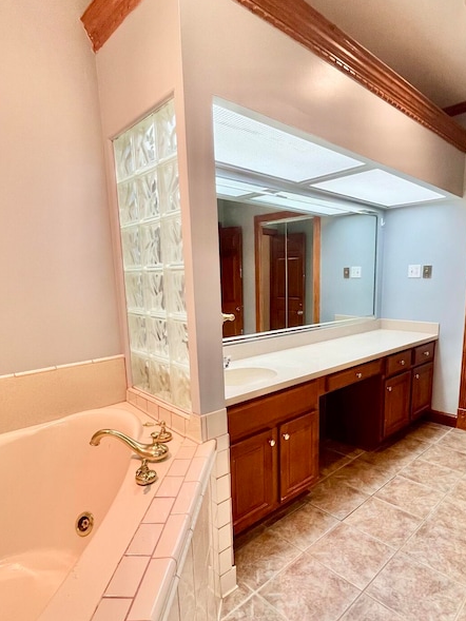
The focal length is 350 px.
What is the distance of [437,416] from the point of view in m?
2.75

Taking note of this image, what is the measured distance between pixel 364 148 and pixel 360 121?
0.39 feet

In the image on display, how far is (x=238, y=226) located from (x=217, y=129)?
0.61 m

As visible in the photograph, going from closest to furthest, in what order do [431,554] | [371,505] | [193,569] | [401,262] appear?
[193,569] → [431,554] → [371,505] → [401,262]

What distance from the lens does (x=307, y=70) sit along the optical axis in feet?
4.90

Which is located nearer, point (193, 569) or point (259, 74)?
point (193, 569)

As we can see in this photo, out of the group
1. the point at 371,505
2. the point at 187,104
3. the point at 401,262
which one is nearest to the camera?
the point at 187,104

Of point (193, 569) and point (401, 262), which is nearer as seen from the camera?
point (193, 569)

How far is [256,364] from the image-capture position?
2024mm

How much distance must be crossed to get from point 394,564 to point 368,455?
967mm

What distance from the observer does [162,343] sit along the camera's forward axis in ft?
4.97

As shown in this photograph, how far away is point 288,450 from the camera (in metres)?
1.65

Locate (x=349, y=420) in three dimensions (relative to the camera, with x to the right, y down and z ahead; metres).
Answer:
(0.87, 0.82, 2.47)

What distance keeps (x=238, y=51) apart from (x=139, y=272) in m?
0.91

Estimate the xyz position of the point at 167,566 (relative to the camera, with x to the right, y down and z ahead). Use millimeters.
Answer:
(-138, 553, 728)

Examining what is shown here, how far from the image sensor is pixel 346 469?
7.14 ft

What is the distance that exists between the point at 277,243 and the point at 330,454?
60.5 inches

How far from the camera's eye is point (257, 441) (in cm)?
151

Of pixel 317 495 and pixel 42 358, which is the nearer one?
pixel 42 358

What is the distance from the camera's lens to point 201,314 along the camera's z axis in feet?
4.09

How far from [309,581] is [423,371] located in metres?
1.88

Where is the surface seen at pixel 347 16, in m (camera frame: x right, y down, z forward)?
(0.58, -1.45, 1.82)

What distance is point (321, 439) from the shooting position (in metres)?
2.66
